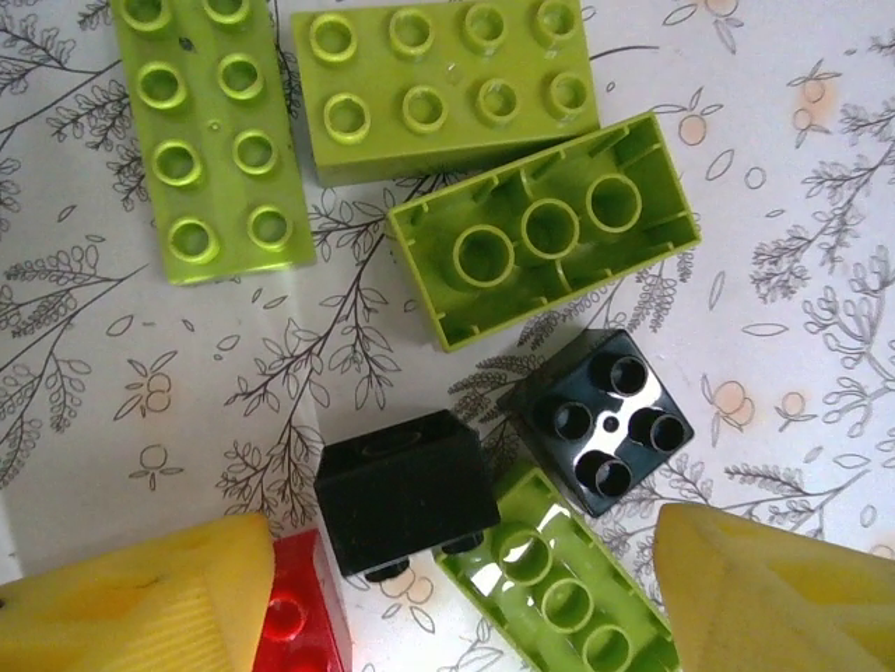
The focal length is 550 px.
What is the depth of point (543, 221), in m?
0.123
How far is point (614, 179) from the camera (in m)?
0.119
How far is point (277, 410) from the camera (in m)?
0.128
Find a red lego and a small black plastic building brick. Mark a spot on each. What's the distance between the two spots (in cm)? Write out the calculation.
Red lego: at (305, 637), depth ≈ 11.0 cm
Small black plastic building brick: at (402, 489), depth ≈ 10.2 cm
Difference across the image ≈ 3.8 cm
Depth difference = 11.0 - 10.2 = 0.8 cm
Total distance = sqrt(difference across the image^2 + depth difference^2) = sqrt(3.8^2 + 0.8^2) = 3.9 cm
